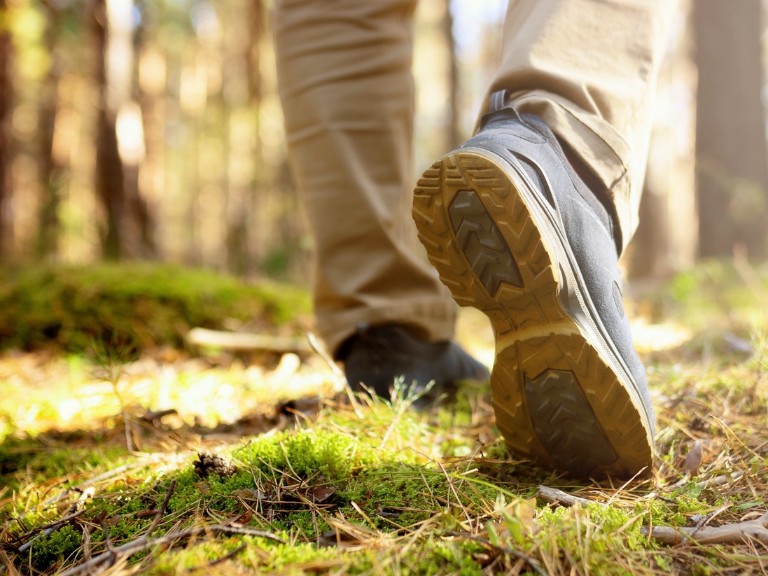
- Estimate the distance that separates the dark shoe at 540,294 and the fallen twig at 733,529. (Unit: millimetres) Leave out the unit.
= 190
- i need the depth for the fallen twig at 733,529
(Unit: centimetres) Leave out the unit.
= 46.0
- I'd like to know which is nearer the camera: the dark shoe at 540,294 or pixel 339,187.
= dark shoe at 540,294
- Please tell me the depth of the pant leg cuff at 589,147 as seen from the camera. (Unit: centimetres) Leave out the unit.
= 58.0
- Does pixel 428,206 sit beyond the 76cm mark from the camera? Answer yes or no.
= No
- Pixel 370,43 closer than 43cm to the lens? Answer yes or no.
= No
